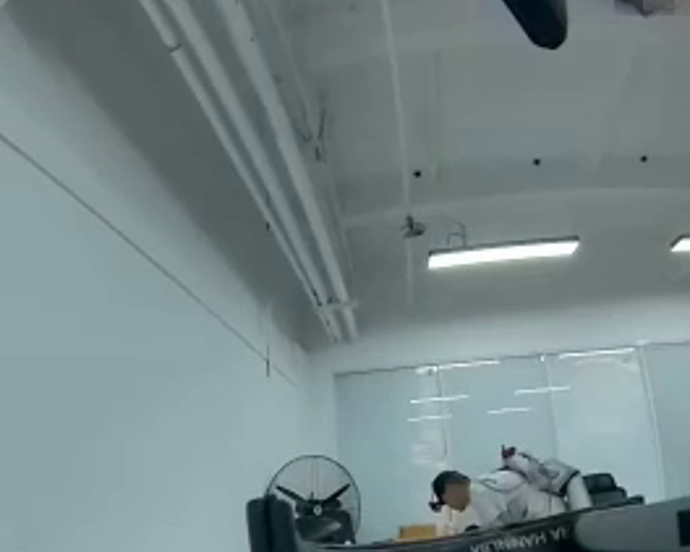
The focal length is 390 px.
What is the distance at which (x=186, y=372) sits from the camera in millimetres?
1690

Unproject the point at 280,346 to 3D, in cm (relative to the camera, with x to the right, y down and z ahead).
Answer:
(-54.4, 59.2, 332.4)

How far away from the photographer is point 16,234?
904 mm

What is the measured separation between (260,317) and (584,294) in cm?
349.3

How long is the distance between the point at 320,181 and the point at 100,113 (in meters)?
1.49

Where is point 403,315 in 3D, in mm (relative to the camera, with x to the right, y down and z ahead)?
(638, 407, 4308)

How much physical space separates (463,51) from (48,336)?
9.657 ft

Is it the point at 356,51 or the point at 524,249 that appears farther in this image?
the point at 524,249

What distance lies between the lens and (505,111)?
3.16m

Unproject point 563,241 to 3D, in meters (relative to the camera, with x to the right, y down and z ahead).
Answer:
(1.744, -0.337, 3.145)

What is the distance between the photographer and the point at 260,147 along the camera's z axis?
75.98 inches

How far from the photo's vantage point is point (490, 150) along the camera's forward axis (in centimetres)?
354.0

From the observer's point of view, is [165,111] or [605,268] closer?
[165,111]

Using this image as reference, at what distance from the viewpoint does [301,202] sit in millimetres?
2315

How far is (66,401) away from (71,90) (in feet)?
3.72

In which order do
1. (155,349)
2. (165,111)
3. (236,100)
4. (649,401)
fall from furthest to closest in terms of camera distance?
(649,401)
(165,111)
(236,100)
(155,349)

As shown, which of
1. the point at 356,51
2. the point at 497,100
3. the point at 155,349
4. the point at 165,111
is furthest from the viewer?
the point at 497,100

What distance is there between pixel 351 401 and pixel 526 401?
1.79 m

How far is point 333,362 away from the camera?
4.17 meters

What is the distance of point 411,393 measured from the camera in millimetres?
3914

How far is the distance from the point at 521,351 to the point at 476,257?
4.549ft

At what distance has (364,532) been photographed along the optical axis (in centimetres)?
330.1
